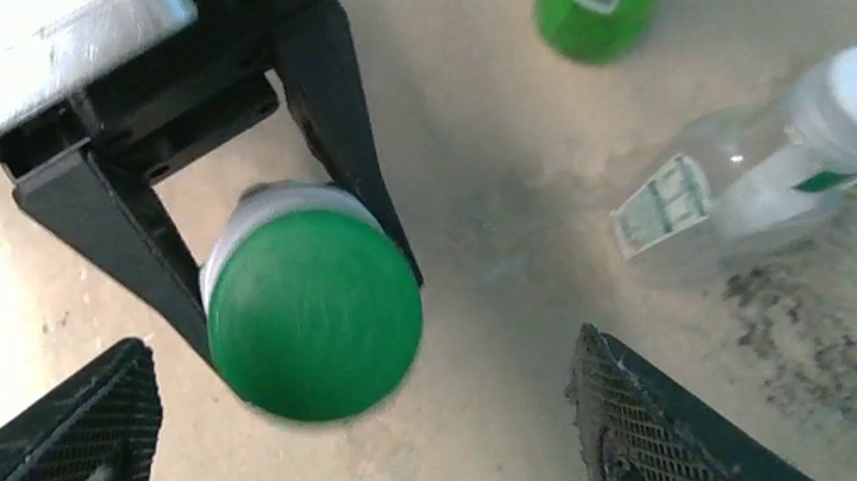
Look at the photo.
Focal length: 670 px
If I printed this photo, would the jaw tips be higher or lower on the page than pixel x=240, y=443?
In the photo, the jaw tips appear higher than pixel x=240, y=443.

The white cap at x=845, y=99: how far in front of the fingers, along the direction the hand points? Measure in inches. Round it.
Only counting the approach direction, the white cap at x=845, y=99 is forward of the fingertip plane by 5 inches.

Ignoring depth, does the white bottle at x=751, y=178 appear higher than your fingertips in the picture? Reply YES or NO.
YES.

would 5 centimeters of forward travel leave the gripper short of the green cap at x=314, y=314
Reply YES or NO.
NO

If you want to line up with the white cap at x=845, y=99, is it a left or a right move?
Relative to the gripper, the white cap at x=845, y=99 is on the right.

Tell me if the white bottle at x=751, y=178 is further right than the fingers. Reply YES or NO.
YES

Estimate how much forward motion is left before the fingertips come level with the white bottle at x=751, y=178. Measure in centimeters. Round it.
The axial distance from the jaws to the white bottle at x=751, y=178 is 16 centimeters.

